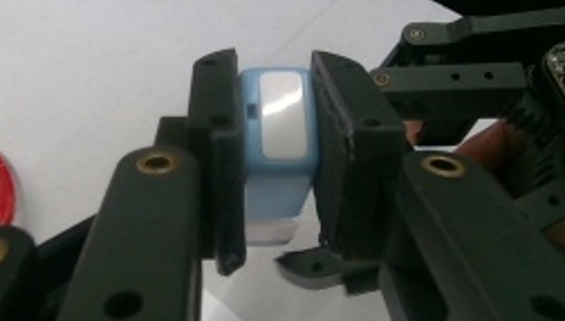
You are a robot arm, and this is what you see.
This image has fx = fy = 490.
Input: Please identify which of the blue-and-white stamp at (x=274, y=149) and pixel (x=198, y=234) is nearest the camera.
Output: pixel (x=198, y=234)
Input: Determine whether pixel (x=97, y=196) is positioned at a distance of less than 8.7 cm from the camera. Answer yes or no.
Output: no
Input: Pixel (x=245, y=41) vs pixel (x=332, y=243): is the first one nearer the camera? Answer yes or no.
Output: no
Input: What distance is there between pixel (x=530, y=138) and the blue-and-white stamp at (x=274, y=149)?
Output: around 10.6 cm
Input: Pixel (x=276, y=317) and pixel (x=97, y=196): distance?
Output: around 9.1 cm
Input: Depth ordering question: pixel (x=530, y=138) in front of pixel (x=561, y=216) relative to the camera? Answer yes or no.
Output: no
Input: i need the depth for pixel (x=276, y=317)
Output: around 19.8 cm
